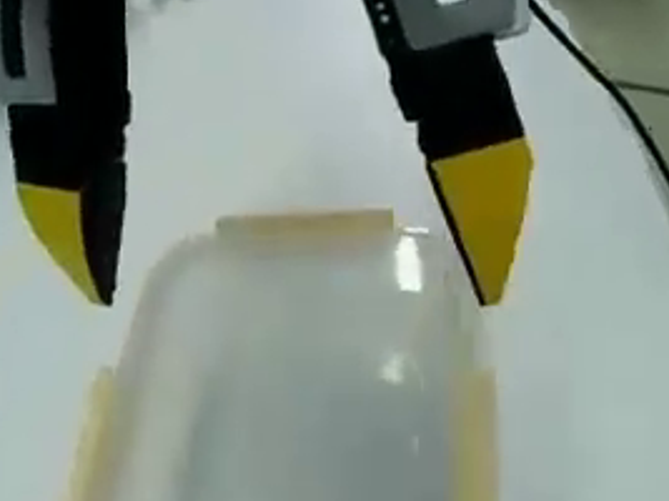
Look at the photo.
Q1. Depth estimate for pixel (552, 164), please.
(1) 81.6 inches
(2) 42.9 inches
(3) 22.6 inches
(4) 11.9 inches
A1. (4) 11.9 inches

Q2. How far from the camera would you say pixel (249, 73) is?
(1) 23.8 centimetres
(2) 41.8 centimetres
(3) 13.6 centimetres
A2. (2) 41.8 centimetres

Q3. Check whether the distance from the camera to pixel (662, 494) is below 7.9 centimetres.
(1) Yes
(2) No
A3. (2) No

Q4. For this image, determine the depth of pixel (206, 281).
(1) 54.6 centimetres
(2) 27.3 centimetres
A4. (2) 27.3 centimetres

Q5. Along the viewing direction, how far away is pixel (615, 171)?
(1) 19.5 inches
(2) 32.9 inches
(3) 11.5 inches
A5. (3) 11.5 inches

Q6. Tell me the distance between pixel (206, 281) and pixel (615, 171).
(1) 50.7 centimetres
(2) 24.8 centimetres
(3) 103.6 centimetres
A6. (2) 24.8 centimetres

